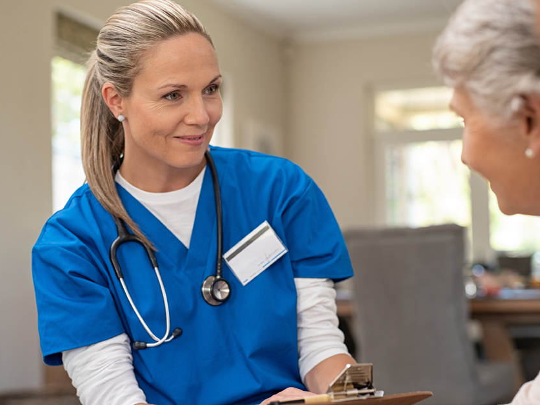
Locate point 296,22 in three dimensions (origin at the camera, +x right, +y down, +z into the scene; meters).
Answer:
(0.24, -1.66, 6.69)

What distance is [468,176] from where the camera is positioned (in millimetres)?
6550

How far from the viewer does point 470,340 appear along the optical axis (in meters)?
2.63

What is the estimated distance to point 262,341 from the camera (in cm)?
131

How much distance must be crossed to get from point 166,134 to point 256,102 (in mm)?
5351

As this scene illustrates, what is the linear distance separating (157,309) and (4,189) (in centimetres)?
288

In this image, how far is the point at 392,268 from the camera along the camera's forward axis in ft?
8.49

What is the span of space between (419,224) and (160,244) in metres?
5.64

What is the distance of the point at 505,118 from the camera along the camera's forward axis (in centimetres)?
73

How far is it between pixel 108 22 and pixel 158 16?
10 centimetres

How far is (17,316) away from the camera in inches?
157

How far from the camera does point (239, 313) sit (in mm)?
1336

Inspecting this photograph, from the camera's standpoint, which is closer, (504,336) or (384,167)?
(504,336)

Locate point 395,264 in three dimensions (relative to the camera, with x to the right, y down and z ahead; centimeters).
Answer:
(45, 22, 258)

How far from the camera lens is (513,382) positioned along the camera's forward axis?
3.01m

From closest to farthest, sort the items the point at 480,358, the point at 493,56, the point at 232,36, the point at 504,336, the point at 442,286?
the point at 493,56 → the point at 442,286 → the point at 504,336 → the point at 480,358 → the point at 232,36

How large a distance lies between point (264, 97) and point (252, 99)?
24cm

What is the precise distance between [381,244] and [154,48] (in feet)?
4.83

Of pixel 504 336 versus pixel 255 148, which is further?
pixel 255 148

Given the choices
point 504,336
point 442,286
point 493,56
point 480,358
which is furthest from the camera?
point 480,358

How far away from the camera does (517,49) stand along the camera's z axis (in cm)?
68

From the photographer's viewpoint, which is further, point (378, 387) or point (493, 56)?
point (378, 387)

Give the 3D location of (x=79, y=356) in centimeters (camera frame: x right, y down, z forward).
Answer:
(-32, 26, 124)
